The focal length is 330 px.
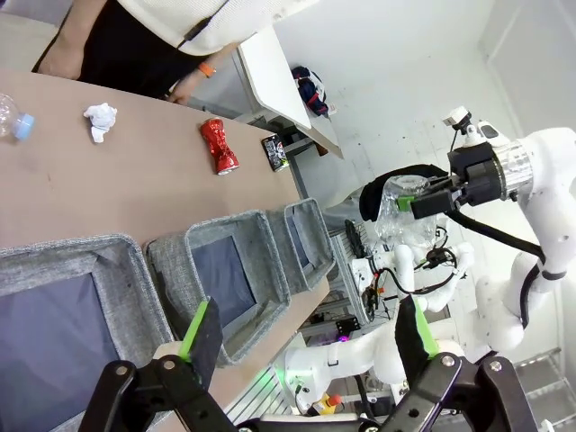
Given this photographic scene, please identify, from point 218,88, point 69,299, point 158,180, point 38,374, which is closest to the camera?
point 38,374

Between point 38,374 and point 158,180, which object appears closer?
point 38,374

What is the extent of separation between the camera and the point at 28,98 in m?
0.327

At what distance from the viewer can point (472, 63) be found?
9.304ft

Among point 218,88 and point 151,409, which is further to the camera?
point 218,88

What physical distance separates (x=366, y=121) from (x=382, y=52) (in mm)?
869

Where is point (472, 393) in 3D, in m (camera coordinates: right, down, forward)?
(0.060, 0.057, 0.086)

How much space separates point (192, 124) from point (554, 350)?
466.4 cm

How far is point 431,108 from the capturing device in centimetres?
310.2

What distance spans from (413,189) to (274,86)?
1.033m

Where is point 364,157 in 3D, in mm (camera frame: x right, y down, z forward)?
(800, -677, 3443)

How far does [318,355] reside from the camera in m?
0.935

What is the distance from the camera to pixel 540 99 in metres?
2.044

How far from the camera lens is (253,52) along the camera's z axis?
1235 mm

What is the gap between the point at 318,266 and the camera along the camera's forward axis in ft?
3.331

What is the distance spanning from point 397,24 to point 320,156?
1.732m

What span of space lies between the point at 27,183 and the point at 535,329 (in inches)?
178.43

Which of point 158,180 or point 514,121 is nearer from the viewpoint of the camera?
point 158,180

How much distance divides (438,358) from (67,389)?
1.270 feet

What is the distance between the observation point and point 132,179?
490 mm

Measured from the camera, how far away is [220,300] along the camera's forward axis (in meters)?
0.589

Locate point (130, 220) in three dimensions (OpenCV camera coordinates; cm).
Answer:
(-24.6, 0.1, 46.4)

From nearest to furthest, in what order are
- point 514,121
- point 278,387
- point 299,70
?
1. point 278,387
2. point 299,70
3. point 514,121
